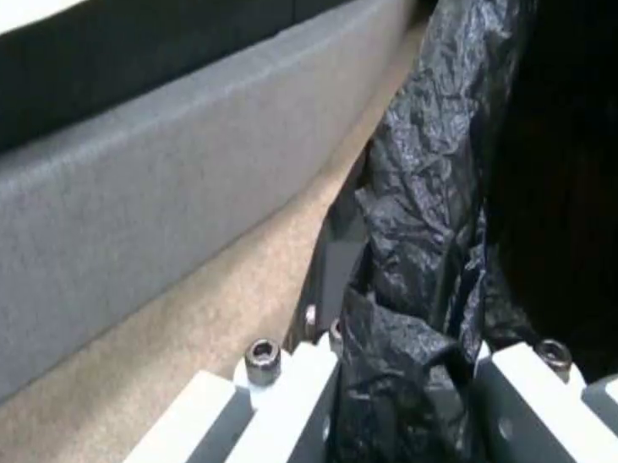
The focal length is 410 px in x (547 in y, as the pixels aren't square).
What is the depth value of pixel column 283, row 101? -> 52.8 cm
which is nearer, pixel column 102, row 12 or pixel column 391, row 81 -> pixel column 102, row 12
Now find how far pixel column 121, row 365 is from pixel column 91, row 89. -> 20.6 cm
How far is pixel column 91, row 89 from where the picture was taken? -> 36.0 cm
